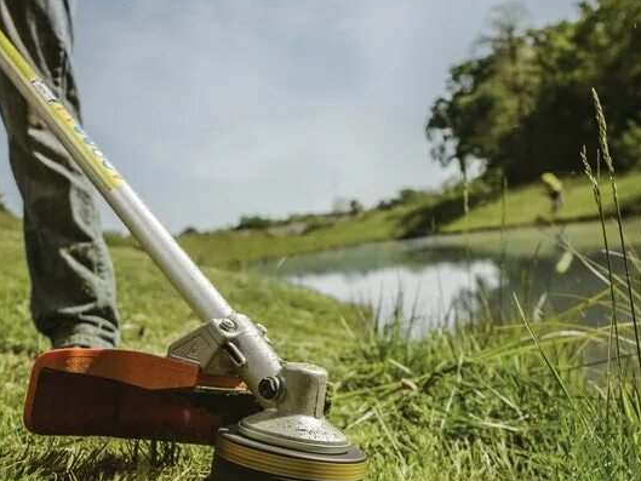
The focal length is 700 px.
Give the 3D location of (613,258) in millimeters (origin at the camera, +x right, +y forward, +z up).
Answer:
(2423, 6014, -156)

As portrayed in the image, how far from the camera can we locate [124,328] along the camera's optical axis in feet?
12.8

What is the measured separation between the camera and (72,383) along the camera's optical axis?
1439 mm

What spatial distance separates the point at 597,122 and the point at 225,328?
857mm

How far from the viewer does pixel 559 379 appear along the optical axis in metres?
1.67

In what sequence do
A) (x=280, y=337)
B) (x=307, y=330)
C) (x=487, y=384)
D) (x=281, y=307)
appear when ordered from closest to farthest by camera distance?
(x=487, y=384), (x=280, y=337), (x=307, y=330), (x=281, y=307)

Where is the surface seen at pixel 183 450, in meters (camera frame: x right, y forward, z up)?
(-0.35, 1.75, -0.53)

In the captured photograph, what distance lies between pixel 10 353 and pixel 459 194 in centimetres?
199

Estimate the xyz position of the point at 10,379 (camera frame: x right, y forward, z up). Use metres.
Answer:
(-1.06, 2.32, -0.48)

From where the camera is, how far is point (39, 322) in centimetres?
258

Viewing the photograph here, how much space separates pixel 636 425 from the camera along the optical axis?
148 cm

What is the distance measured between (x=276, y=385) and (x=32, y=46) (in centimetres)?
181

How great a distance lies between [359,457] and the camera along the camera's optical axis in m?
1.35

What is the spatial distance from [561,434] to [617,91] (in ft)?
104

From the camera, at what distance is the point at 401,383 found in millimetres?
2437

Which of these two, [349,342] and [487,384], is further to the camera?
[349,342]

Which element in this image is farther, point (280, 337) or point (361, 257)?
point (361, 257)

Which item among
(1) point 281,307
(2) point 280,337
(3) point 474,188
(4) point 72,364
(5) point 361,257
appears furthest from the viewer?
(5) point 361,257

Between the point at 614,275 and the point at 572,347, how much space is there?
1469mm

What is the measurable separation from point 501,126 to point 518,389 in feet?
2.99

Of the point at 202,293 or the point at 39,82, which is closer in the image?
the point at 202,293

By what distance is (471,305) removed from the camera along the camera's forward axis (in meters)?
3.07

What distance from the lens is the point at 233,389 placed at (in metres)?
1.51
